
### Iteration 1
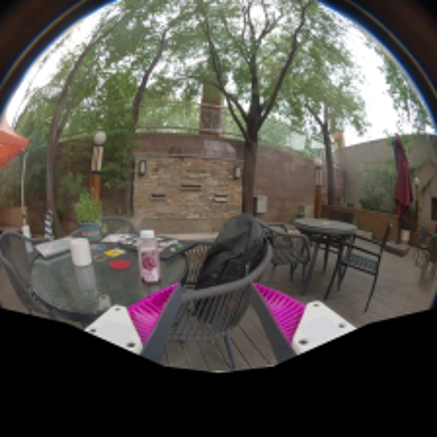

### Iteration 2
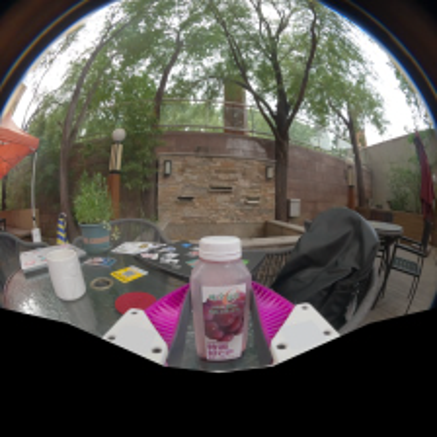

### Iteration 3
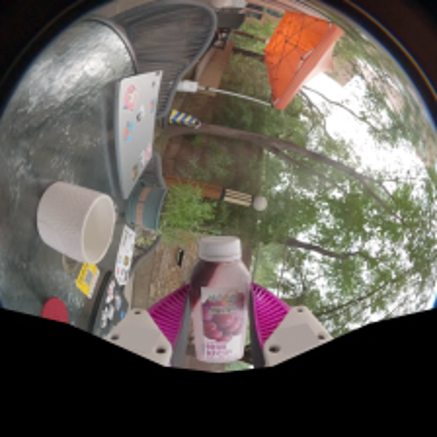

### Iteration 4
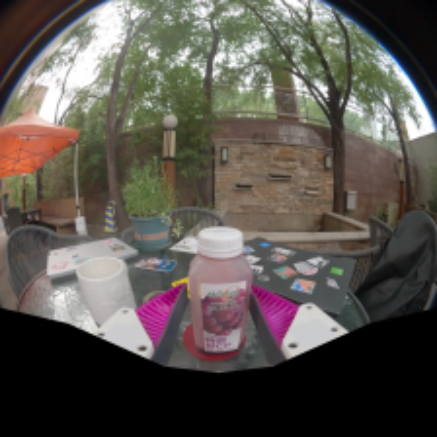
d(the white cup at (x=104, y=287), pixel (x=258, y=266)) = 33.0 cm
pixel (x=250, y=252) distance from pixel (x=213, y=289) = 36.5 cm
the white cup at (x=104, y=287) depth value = 17.4 cm
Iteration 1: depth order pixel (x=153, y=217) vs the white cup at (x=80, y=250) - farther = Pixel (x=153, y=217)
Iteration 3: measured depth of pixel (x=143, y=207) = 48.1 cm
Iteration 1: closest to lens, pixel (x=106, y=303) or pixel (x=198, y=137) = Pixel (x=106, y=303)
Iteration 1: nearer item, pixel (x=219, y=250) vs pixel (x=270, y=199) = Pixel (x=219, y=250)
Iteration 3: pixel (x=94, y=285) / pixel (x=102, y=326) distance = 13.2 cm
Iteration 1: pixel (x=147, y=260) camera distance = 45.6 cm
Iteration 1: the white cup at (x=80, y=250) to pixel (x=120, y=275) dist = 20.1 cm
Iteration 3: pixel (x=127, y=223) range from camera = 51.8 cm
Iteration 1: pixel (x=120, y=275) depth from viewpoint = 48.5 cm
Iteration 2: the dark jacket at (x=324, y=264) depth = 40.2 cm
